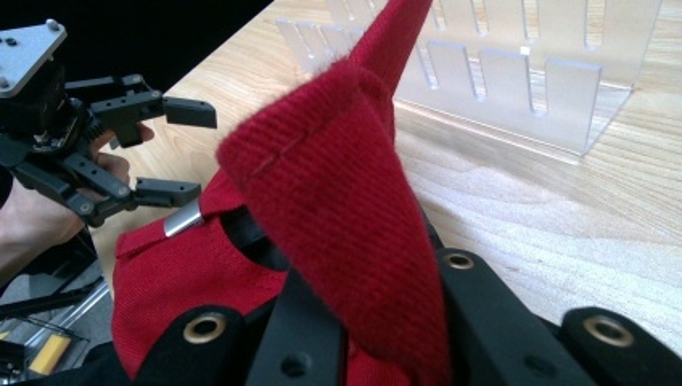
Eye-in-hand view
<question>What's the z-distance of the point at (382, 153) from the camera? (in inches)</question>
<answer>2.5</answer>
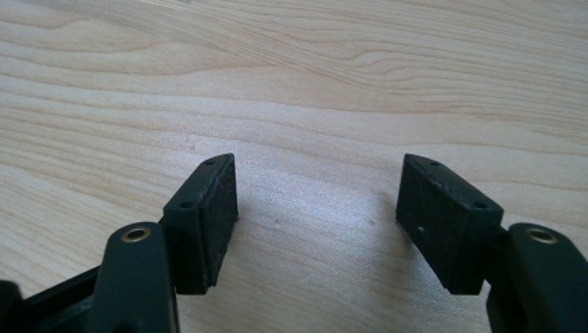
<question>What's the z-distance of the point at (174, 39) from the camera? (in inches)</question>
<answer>6.0</answer>
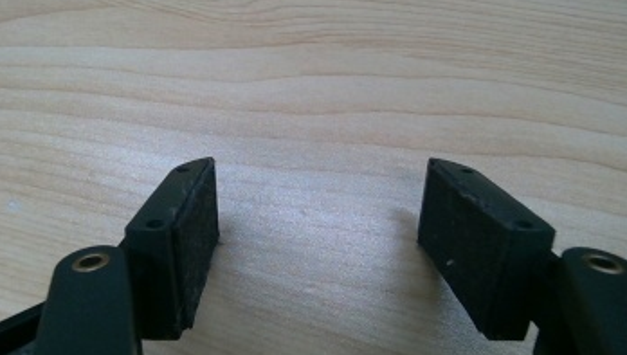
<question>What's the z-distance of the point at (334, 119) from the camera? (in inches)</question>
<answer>5.1</answer>
